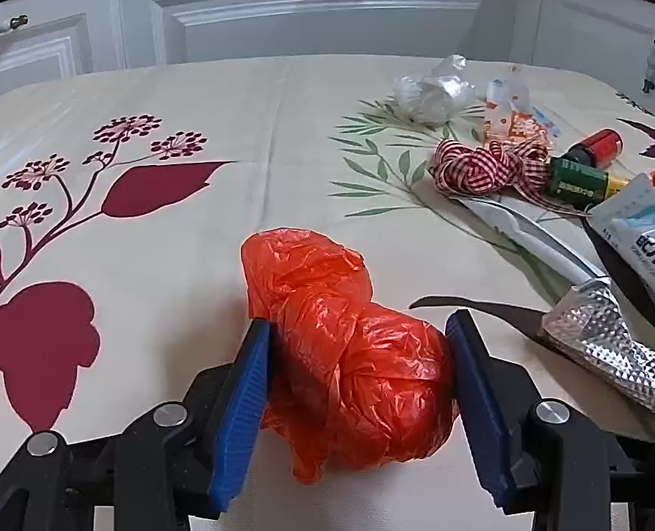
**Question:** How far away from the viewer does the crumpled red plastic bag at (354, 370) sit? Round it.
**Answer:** 0.10 m.

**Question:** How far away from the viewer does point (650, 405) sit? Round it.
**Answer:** 0.12 m.

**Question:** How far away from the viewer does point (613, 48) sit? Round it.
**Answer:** 0.65 m.

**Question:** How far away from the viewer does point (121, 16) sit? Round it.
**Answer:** 0.53 m.

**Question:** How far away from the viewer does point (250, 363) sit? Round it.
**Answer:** 0.10 m.

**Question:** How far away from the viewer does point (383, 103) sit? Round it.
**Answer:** 0.35 m.

